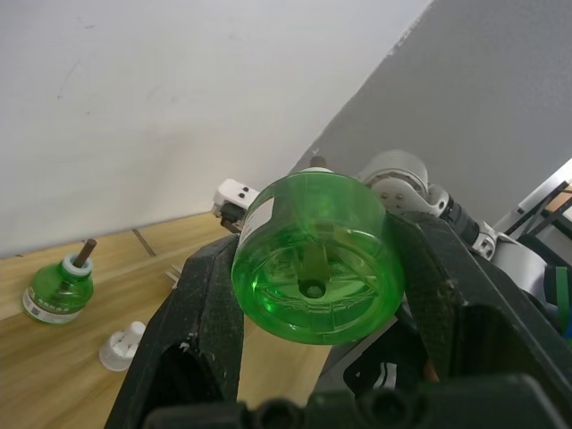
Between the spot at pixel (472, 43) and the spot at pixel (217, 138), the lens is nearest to the spot at pixel (217, 138).
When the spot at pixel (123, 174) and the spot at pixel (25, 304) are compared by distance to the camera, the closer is the spot at pixel (25, 304).
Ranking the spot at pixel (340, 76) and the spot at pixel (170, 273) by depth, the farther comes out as the spot at pixel (340, 76).
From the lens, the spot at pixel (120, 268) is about 338 mm away.
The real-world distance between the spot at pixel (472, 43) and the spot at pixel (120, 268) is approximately 667 mm.
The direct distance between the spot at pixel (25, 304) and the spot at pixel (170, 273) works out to 141 mm.
